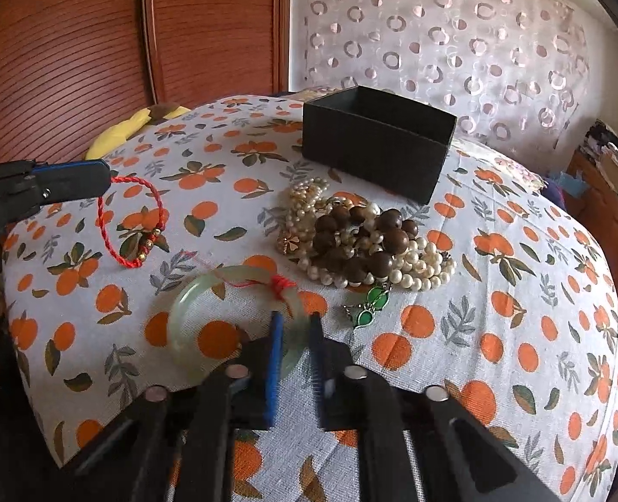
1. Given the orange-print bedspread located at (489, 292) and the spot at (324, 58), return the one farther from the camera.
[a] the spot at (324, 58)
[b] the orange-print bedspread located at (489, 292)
[a] the spot at (324, 58)
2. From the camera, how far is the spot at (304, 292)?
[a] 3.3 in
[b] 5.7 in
[b] 5.7 in
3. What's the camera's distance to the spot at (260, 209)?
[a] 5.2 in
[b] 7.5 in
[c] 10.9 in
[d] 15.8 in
[b] 7.5 in
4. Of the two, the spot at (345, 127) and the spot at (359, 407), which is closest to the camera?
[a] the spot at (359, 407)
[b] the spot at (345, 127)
[a] the spot at (359, 407)
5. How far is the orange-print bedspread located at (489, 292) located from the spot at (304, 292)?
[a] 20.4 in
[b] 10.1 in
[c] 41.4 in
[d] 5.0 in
[d] 5.0 in
